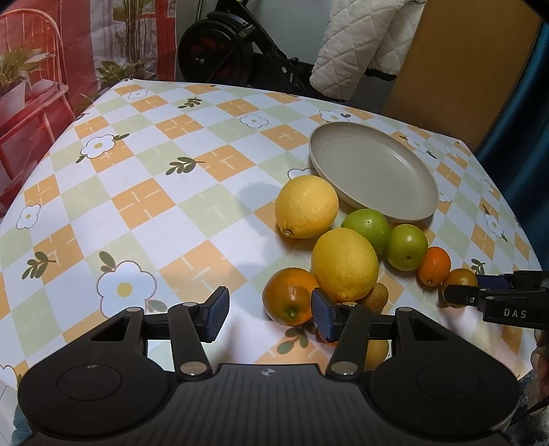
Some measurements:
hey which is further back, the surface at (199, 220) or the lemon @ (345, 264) the surface at (199, 220)
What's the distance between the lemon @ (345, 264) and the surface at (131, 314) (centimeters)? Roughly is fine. approximately 14 cm
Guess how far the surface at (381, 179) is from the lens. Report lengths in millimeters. approximately 326 mm
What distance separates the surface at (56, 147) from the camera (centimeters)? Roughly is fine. approximately 28 cm
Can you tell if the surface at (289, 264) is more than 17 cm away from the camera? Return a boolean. true
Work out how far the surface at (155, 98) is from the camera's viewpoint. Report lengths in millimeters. approximately 388 mm
